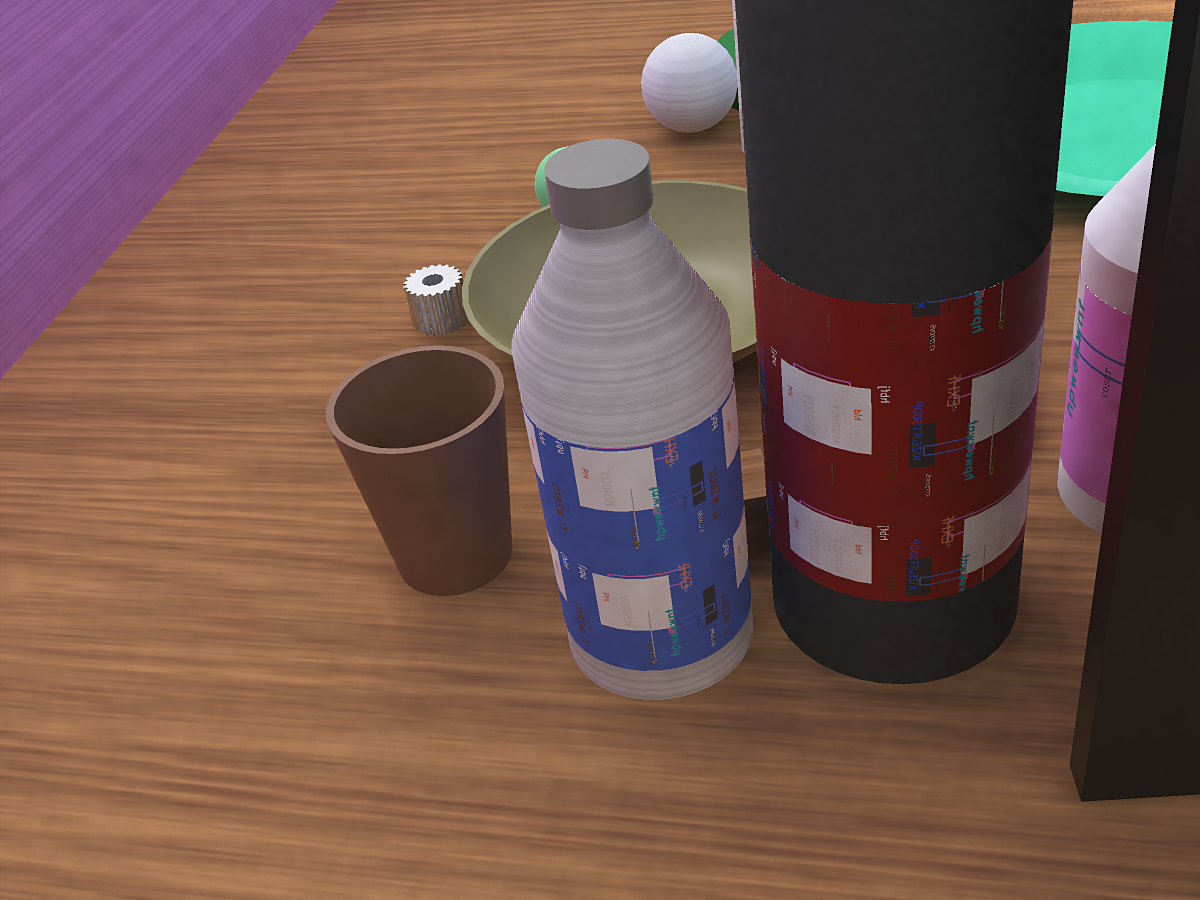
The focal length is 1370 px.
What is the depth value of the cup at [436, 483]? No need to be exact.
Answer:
around 49 cm
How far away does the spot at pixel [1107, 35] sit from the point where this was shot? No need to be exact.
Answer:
around 82 cm
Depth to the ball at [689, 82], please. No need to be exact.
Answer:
around 78 cm
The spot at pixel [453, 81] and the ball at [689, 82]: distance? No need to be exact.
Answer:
around 21 cm
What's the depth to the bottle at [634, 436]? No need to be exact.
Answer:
around 41 cm
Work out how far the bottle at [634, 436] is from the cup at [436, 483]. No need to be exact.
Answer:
around 11 cm
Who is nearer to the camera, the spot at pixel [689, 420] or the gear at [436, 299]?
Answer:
the spot at pixel [689, 420]
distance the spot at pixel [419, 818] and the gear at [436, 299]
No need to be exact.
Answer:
around 29 cm
